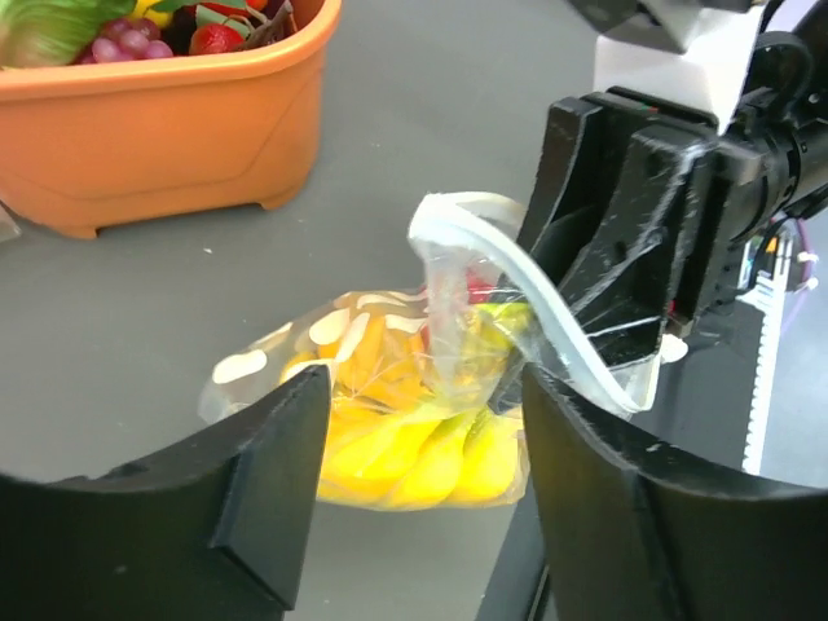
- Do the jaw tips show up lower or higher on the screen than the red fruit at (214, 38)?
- lower
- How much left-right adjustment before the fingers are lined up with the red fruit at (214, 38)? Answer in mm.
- left by 156 mm
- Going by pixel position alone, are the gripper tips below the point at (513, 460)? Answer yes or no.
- no
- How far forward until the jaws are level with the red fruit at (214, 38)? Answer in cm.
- 31 cm
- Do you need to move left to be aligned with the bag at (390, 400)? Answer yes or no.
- yes
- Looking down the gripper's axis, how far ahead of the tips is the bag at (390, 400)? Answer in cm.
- 3 cm
